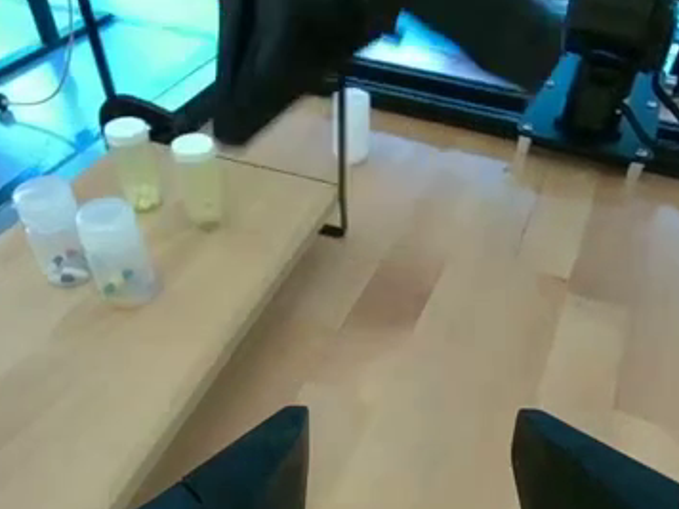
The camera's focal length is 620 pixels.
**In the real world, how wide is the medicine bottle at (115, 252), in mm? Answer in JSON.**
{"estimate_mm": 33}

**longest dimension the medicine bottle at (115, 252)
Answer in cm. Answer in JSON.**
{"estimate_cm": 6.5}

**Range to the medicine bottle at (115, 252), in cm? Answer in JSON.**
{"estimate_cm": 35.0}

